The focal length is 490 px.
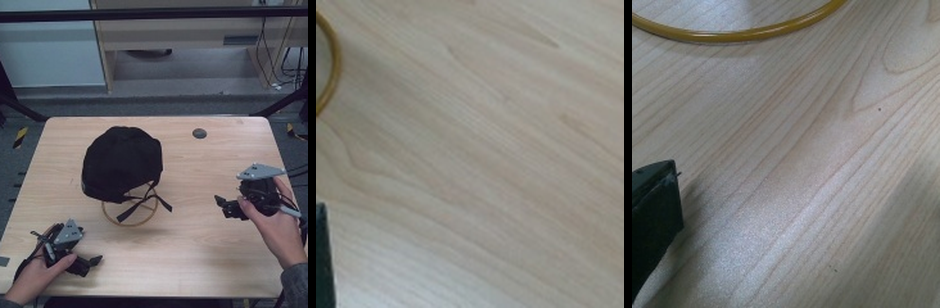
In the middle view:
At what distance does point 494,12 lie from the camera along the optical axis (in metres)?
0.365

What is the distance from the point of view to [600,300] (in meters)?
0.233

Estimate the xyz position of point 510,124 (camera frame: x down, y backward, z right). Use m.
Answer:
(-0.017, -0.300, 0.025)

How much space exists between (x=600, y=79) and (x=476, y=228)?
0.141m

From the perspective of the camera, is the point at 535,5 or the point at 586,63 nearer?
the point at 586,63

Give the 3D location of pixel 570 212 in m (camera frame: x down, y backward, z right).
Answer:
(0.032, -0.263, 0.056)

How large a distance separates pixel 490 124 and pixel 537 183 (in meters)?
0.050

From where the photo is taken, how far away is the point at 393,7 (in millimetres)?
361

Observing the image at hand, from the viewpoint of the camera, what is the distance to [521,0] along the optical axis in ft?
1.227

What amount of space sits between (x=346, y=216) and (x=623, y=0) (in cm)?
26.7

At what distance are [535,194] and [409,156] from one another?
7.5cm

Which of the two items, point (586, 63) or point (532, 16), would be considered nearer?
point (586, 63)

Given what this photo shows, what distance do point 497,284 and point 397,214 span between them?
0.064 meters

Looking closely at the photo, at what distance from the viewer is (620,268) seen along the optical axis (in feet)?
0.801

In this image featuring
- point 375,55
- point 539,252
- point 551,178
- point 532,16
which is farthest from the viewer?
point 532,16

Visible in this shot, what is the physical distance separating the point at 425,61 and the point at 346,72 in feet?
0.167

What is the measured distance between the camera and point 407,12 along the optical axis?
1.181ft

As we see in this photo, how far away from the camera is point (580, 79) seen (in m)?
0.326

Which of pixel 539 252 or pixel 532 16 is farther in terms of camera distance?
pixel 532 16

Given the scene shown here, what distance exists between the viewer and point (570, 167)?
0.282 metres

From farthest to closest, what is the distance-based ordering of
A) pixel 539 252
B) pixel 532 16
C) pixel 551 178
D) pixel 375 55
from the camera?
pixel 532 16
pixel 375 55
pixel 551 178
pixel 539 252

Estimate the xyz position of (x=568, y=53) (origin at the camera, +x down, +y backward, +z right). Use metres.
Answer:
(-0.070, -0.342, 0.069)

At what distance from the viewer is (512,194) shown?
269 millimetres
